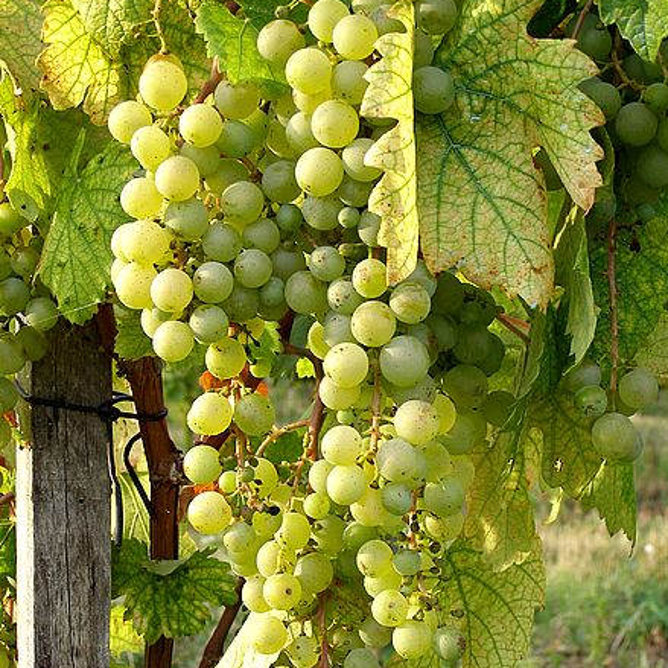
Q1. Let me know the depth of the yellowing grape leaf near (502, 140).
A1. approximately 23.5 inches

Q2. Let me know the depth of the green grape near (162, 82).
A2. approximately 24.8 inches

Q3. Let me know the depth of the grape bunch near (364, 344).
A3. approximately 23.5 inches

Q4. Let me know the depth of the brown vine stem near (612, 306).
A4. approximately 25.3 inches

